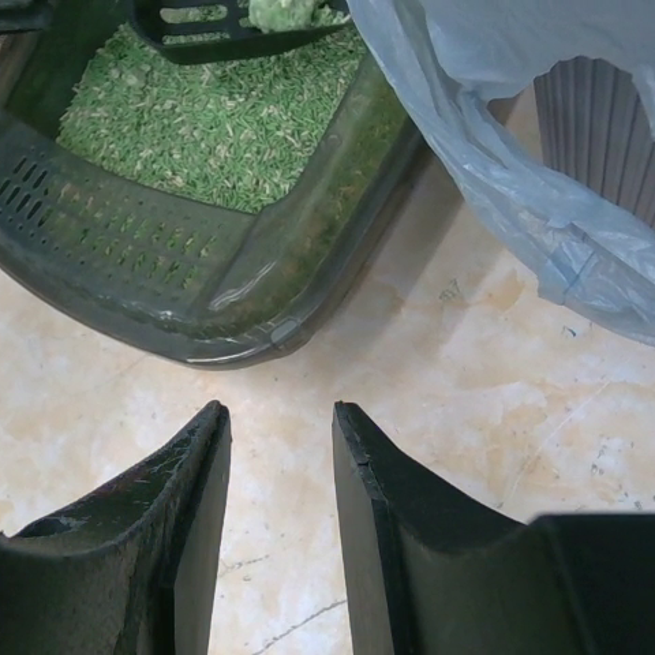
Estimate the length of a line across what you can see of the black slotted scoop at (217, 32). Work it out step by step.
True span ≈ 9.9 cm
Endpoints: (137, 32), (330, 32)
Span in pixels = 330 − 137 = 193 px
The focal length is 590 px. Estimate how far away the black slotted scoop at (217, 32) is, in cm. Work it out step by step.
Depth = focal length × true span ÷ span in pixels = 590 × 9.9 ÷ 193 = 30.3 cm
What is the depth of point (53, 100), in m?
0.367
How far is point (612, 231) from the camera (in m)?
0.109
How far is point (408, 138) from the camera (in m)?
0.247
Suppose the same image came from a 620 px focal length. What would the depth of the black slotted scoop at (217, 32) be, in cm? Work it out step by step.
Depth = focal length × true span ÷ span in pixels = 620 × 9.9 ÷ 193 = 31.8 cm
